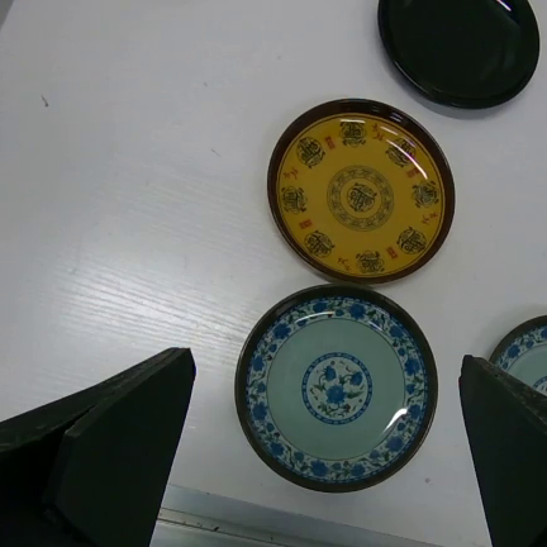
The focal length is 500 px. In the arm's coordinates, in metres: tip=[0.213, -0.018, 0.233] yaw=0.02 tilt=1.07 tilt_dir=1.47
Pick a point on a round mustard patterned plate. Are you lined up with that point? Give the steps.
Round mustard patterned plate: at (361, 190)
Spot straight below the gripper: (269, 381)
Error right in the image ≈ 0.068 m
Error up in the image ≈ 0.153 m
Image right, in the arm's axes = (cos(yaw), sin(yaw)) = (cos(0.02), sin(0.02)) = (1.000, 0.020)
Image up, in the arm's axes = (-sin(yaw), cos(yaw)) = (-0.020, 1.000)
Move = error right × image right + error up × image up = 0.068 × (1.000, 0.020) + 0.153 × (-0.020, 1.000) = (0.065, 0.154) m
New position = tip + move = (0.213, -0.018) + (0.065, 0.154) = (0.278, 0.136) m
Distance to move = √(0.065² + 0.154²) = 0.167 m
Lined up (within 0.02 m)? 0.167 ≥ 0.02, so no
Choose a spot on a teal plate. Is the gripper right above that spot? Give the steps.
Teal plate: at (336, 372)
Spot straight below the gripper: (269, 381)
Error right in the image ≈ 0.050 m
Error up in the image ≈ 0.007 m
Image right, in the arm's axes = (cos(yaw), sin(yaw)) = (cos(0.02), sin(0.02)) = (1.000, 0.020)
Image up, in the arm's axes = (-sin(yaw), cos(yaw)) = (-0.020, 1.000)
Move = error right × image right + error up × image up = 0.050 × (1.000, 0.020) + 0.007 × (-0.020, 1.000) = (0.050, 0.008) m
New position = tip + move = (0.213, -0.018) + (0.050, 0.008) = (0.263, -0.010) m
Distance to move = √(0.050² + 0.008²) = 0.051 m
Lined up (within 0.02 m)? 0.051 ≥ 0.02, so no
